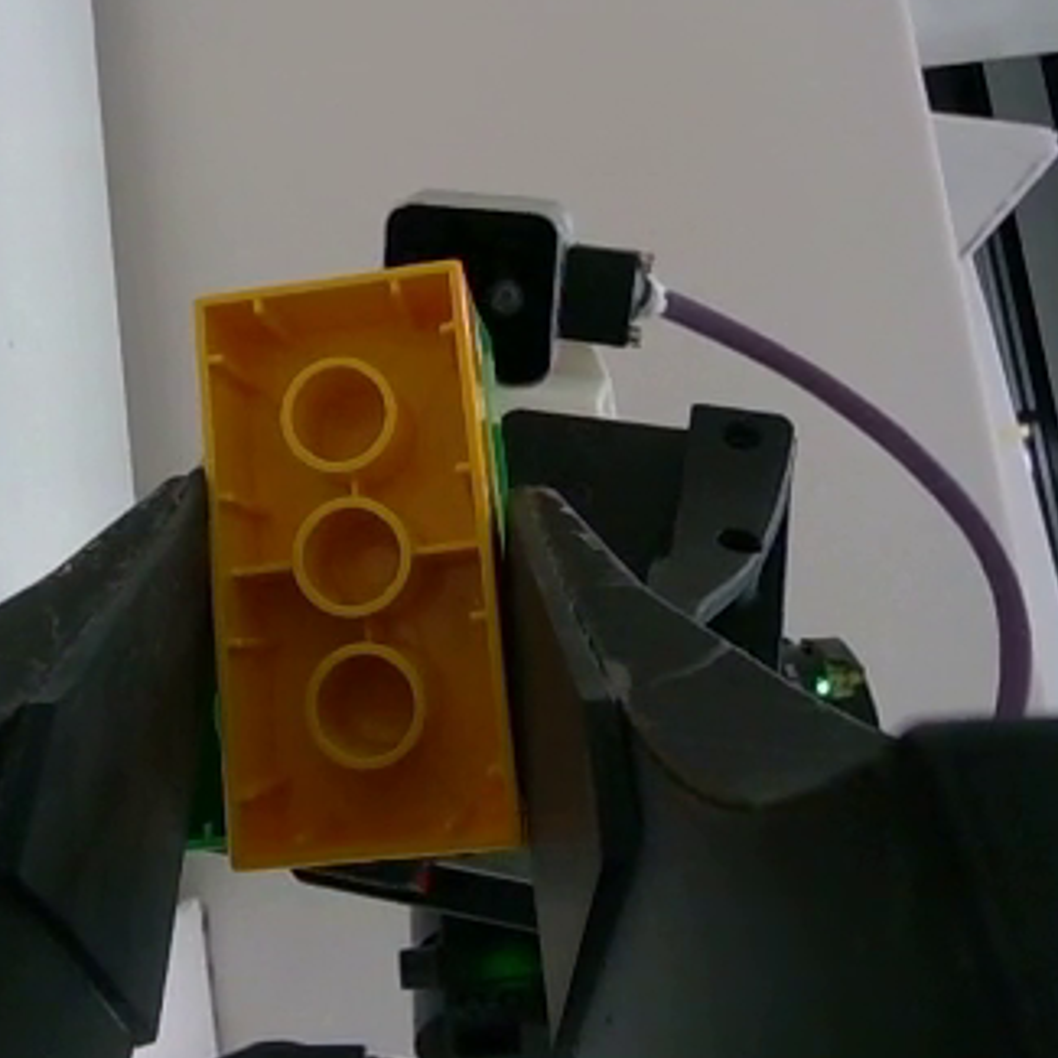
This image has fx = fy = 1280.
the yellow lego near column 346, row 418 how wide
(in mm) around 29 mm
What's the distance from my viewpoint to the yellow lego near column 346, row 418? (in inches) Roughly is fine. around 6 in
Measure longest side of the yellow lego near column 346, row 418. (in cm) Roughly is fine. around 6 cm
